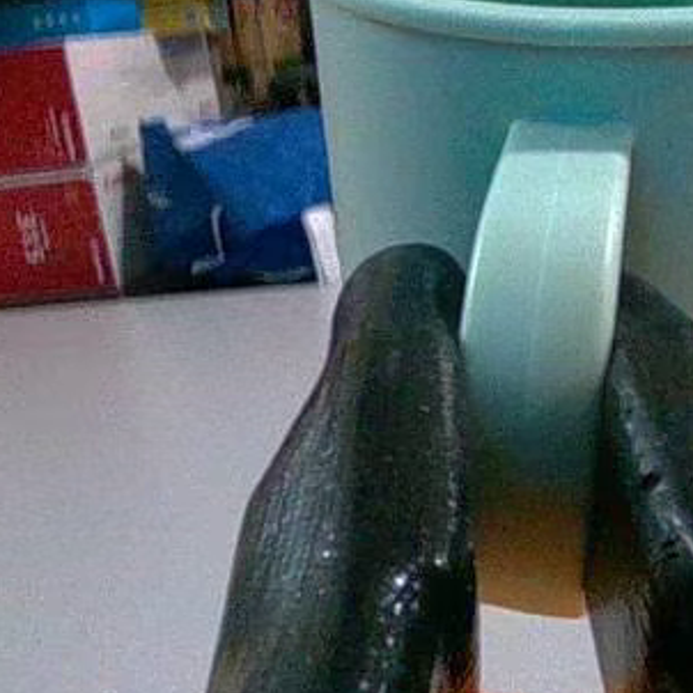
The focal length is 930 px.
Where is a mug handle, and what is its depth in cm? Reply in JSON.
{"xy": [538, 315], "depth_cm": 7.4}
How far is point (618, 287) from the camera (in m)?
0.083
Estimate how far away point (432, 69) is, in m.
0.099
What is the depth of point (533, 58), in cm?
9.2
